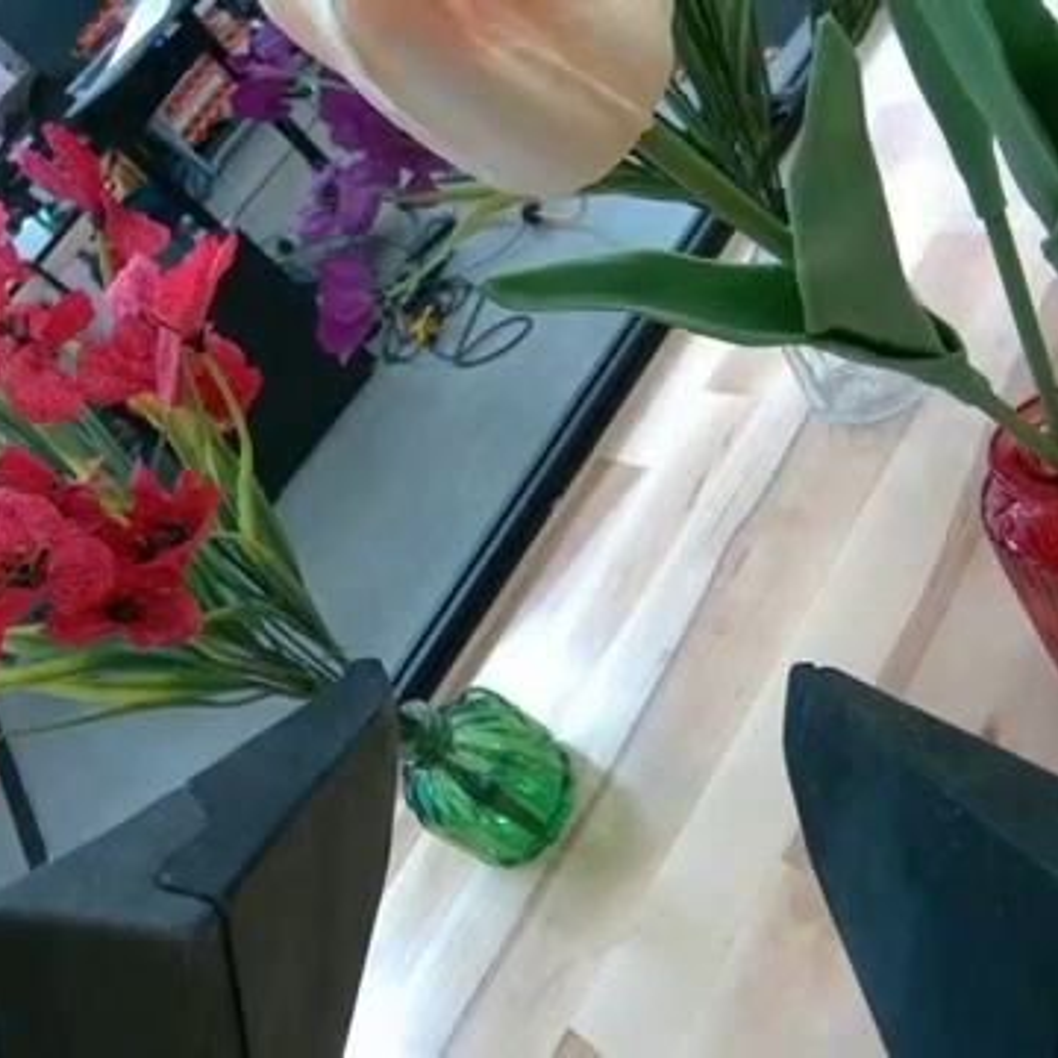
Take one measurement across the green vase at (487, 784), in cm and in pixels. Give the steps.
True size ≈ 7.6 cm
Opposite edges: (483, 688), (491, 861)
Size in pixels = √((491 − 483)² + (861 − 688)²) = 173 px
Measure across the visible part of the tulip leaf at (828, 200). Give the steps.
True size ≈ 1.5 cm
Opposite edges: (787, 213), (883, 185)
Size in pixels = √((883 − 787)² + (213 − 185)²) = 100 px
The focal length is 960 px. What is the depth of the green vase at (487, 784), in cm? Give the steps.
Depth = focal length × true size / size in pixels = 960 × 7.6 / 173 = 42.2 cm
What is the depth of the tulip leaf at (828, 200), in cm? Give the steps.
Depth = focal length × true size / size in pixels = 960 × 1.5 / 100 = 14.4 cm
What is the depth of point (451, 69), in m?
0.10
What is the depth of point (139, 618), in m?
0.20
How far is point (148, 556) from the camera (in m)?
0.20
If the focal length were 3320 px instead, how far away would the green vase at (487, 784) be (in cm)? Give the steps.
Depth = focal length × true size / size in pixels = 3320 × 7.6 / 173 = 145.8 cm
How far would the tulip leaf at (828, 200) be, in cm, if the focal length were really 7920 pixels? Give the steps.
Depth = focal length × true size / size in pixels = 7920 × 1.5 / 100 = 118.8 cm
